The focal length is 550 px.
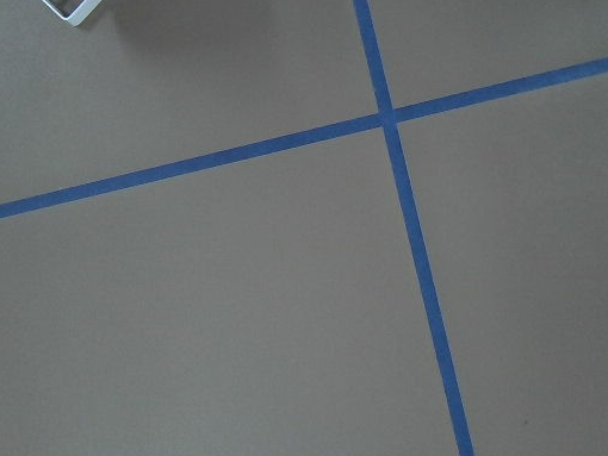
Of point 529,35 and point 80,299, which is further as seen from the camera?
point 80,299

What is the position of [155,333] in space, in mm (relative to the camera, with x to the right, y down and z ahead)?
(-108, 77, 407)

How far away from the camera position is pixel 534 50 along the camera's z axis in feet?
1.23

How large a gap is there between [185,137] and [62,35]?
0.390 feet

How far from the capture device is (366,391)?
396 millimetres

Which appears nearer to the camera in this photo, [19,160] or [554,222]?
[554,222]

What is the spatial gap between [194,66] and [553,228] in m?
0.28

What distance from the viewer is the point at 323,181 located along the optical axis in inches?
15.42

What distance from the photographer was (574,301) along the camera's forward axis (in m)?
0.38

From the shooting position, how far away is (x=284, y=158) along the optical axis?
39.3 centimetres

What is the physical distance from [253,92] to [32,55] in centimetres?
16.7

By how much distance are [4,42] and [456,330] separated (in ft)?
1.28

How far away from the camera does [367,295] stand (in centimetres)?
39.3

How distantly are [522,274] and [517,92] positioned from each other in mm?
126

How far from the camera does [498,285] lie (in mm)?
385

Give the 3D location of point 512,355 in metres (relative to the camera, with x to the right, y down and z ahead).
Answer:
(0.144, 0.088, 0.387)

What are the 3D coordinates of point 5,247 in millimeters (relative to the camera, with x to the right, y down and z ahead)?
(-222, 14, 414)

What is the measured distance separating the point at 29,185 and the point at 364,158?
0.810 ft

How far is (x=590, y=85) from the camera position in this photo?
14.69 inches

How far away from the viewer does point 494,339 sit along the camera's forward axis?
1.271ft
